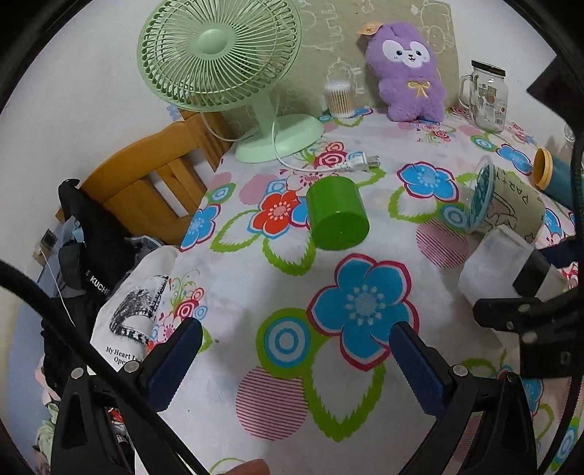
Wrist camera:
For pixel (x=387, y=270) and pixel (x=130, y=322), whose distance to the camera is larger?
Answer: pixel (x=130, y=322)
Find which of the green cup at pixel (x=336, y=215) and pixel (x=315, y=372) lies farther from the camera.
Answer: green cup at pixel (x=336, y=215)
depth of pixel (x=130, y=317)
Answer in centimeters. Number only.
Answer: 33.3
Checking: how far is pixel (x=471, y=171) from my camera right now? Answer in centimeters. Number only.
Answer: 21.3
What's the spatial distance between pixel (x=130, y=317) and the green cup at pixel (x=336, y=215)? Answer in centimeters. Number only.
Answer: 40.9
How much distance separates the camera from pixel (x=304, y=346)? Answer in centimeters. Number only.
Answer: 16.0
